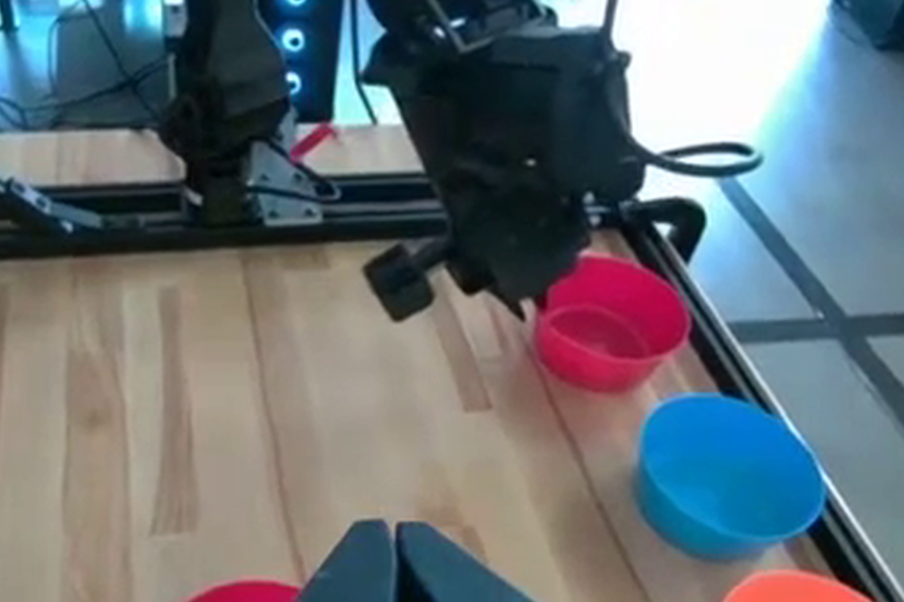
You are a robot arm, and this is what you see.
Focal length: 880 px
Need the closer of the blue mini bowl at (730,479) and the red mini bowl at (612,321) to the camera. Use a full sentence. From the camera's viewpoint, the closer of the blue mini bowl at (730,479) and the red mini bowl at (612,321) is the blue mini bowl.
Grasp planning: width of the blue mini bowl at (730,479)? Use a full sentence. To fit around the blue mini bowl at (730,479), the fingers should spread 4.8 in.
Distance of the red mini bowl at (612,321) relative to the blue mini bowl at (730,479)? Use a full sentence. Going straight from the blue mini bowl at (730,479) to the red mini bowl at (612,321) covers 6.6 in.
